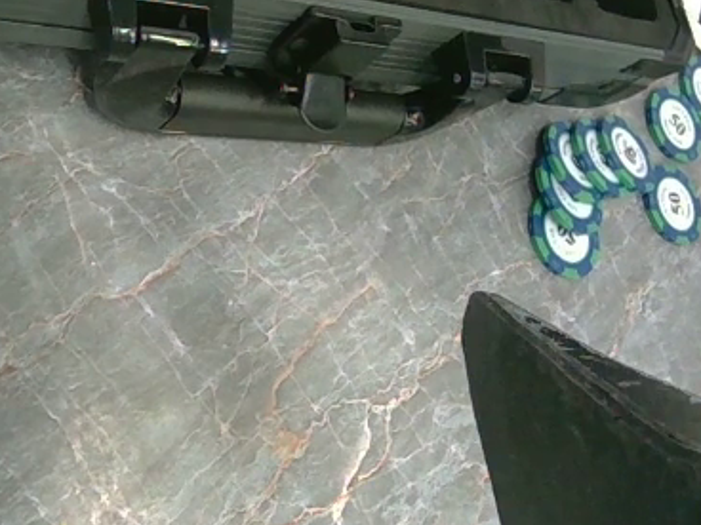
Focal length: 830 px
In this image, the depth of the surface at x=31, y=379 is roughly 23cm.
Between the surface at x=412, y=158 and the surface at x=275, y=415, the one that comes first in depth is the surface at x=275, y=415.
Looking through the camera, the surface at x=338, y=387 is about 29cm away.
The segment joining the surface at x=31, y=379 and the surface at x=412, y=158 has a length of 17cm.
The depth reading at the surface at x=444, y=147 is 34cm.
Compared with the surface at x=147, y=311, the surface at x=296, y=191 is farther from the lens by 4cm.
